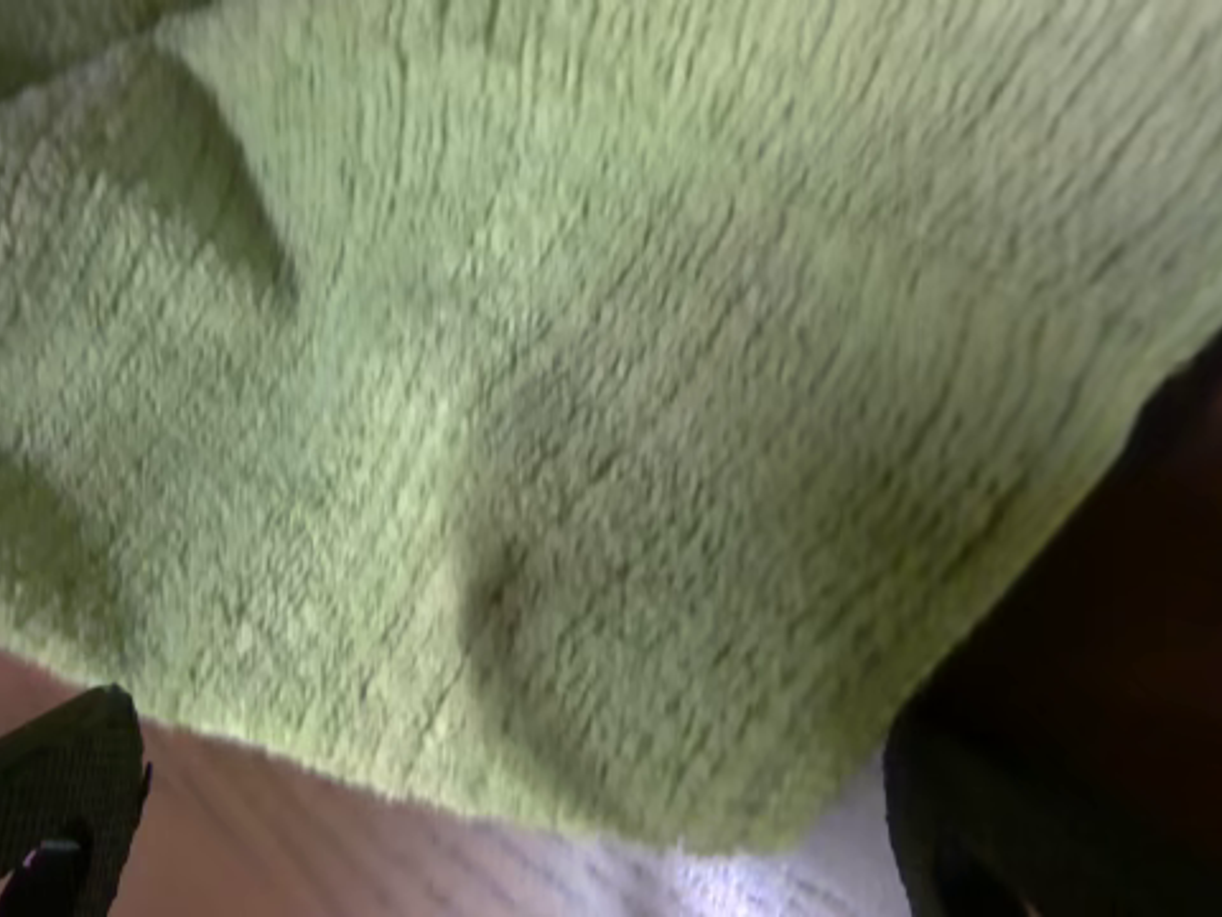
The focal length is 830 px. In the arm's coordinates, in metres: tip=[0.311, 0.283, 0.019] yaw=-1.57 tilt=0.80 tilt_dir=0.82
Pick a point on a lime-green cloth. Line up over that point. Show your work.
Lime-green cloth: at (472, 380)
Spot straight below the gripper: (604, 721)
Offset right in the picture ≈ -0.021 m
Offset up in the picture ≈ 0.048 m
Picture right, in the arm's axes = (cos(yaw), sin(yaw)) = (cos(-1.57), sin(-1.57)) = (0.001, -1.000)
Picture up, in the arm's axes = (-sin(yaw), cos(yaw)) = (1.000, 0.001)
Move = offset right × picture right + offset up × picture up = -0.021 × (0.001, -1.000) + 0.048 × (1.000, 0.001) = (0.048, 0.021) m
New position = tip + move = (0.311, 0.283) + (0.048, 0.021) = (0.359, 0.304) m
Distance to move = √(0.048² + 0.021²) = 0.052 m
Lined up before the move (within 0.02 m)? 0.052 ≥ 0.02, so no
